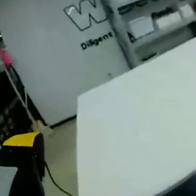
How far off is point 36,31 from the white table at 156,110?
228 cm
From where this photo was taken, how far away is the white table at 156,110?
50 cm
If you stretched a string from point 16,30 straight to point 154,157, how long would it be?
253 cm
